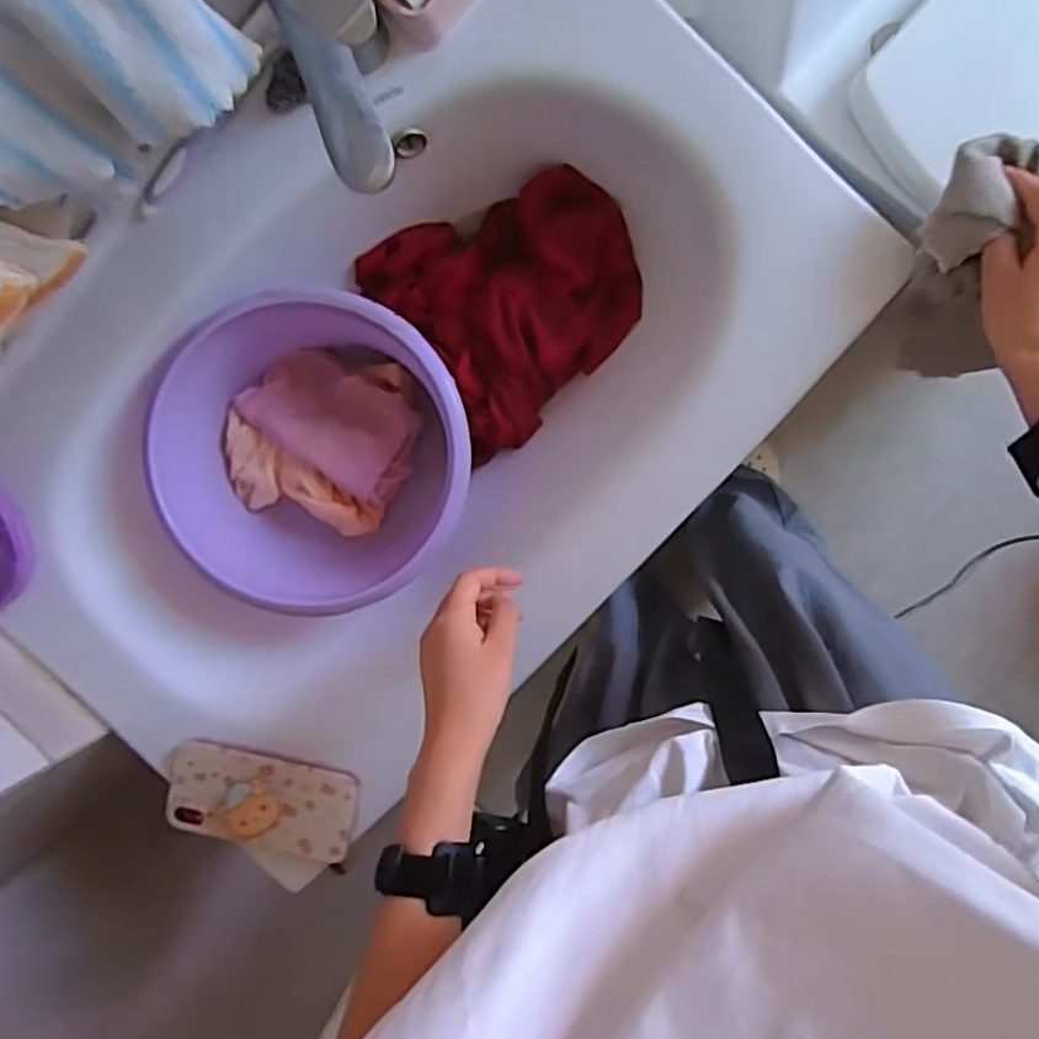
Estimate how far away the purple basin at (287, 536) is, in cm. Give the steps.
Endpoints: (144, 452), (470, 452)
True size ≈ 27.5 cm
Apparent size = 470 - 144 = 326 px
Focal length ≈ 740 px
Depth = focal length × true size / apparent size = 740 × 27.5 / 326 = 62.4 cm
